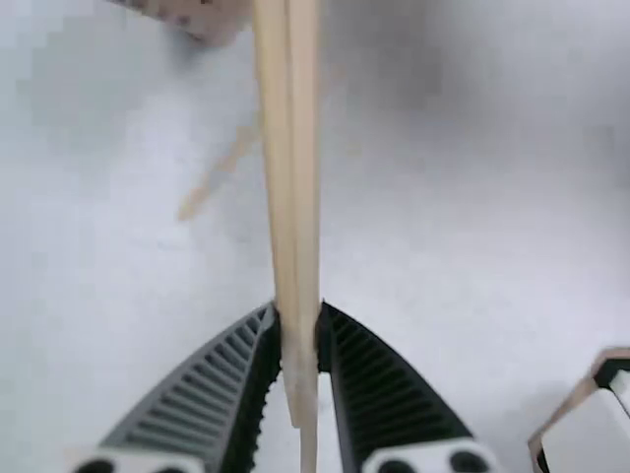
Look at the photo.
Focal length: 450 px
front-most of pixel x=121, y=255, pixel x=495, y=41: Pixel x=495, y=41.
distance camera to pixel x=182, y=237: 270 millimetres.
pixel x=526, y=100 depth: 208 millimetres.
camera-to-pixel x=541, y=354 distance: 236 millimetres.
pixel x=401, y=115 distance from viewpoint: 222 millimetres.
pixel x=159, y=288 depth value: 284 millimetres.
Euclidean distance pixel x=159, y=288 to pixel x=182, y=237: 39 millimetres.
